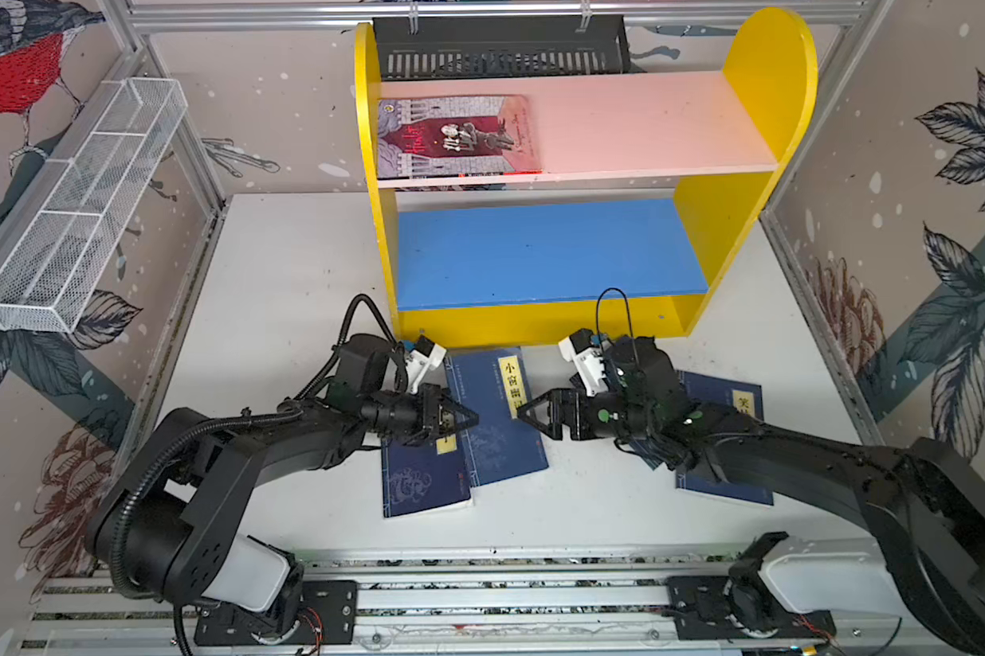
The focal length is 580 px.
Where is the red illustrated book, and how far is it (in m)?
(420, 137), 0.719 m
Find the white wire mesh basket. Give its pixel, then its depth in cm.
(111, 157), 85.7 cm
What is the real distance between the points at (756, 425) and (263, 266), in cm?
87.3
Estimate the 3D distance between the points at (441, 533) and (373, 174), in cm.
51.3
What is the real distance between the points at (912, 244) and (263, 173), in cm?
114.5
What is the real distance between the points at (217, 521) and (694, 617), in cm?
61.5
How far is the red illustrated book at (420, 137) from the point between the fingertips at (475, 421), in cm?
41.2
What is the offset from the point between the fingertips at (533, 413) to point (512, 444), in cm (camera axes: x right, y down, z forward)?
-3.0, 4.5, 0.1
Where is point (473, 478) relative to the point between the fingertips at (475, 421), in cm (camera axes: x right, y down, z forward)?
-0.3, 6.4, -4.3
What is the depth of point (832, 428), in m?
0.911
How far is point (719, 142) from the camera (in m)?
0.729
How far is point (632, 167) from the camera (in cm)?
69.6
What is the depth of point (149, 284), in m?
1.126
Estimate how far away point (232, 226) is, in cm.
120.6
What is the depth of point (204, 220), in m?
1.254
